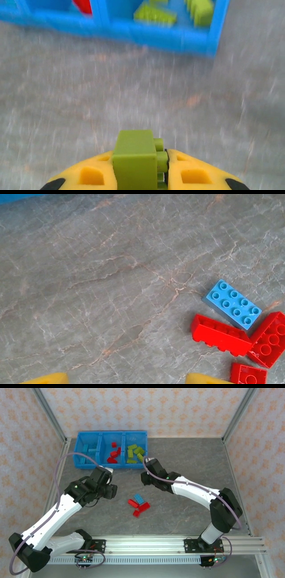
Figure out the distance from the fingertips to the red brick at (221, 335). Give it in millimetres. about 194 mm
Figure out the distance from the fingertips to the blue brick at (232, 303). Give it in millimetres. about 226 mm
